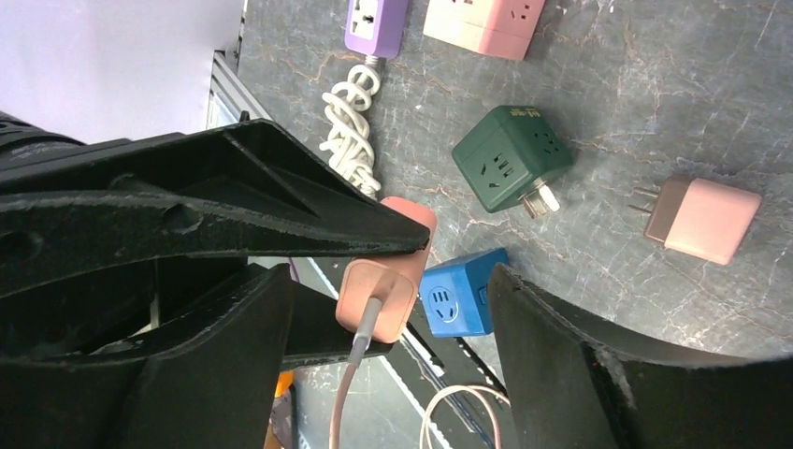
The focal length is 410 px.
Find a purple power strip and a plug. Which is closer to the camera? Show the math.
Purple power strip: at (372, 46), depth: about 37.9 cm
Plug: at (511, 156), depth: about 27.0 cm
Compare the depths: 27.0 < 37.9
Closer: plug
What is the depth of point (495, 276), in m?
0.14
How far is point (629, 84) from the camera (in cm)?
26.1
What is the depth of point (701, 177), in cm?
24.4
